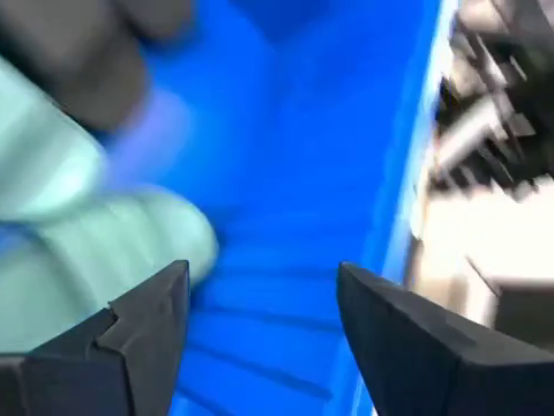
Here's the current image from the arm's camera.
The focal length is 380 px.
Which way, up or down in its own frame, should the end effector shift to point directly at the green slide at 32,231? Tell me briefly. Move down.
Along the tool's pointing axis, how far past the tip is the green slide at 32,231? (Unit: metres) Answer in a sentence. Projected onto the approach axis, the distance from the fingertips to the green slide at 32,231 comes to 0.155 metres.
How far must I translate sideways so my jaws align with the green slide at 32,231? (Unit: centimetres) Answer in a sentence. Measured sideways from the fingers, the position of the green slide at 32,231 is 15.6 centimetres left.
